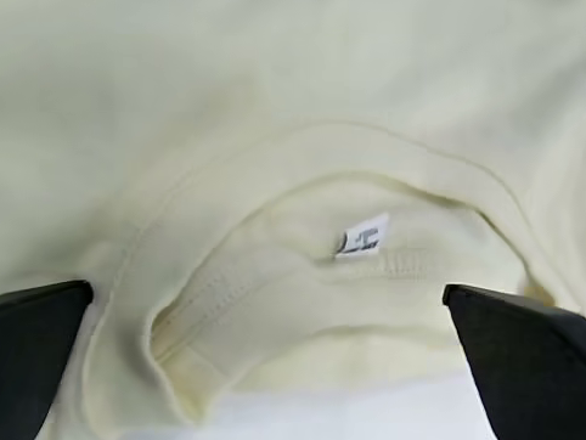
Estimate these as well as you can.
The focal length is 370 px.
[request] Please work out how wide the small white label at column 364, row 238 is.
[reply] 1.0cm
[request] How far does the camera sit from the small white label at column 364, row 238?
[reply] 11.8cm
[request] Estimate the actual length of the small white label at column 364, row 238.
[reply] 1.8cm
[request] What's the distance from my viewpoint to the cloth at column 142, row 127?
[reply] 9.9cm
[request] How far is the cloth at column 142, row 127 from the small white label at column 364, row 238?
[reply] 7.3cm
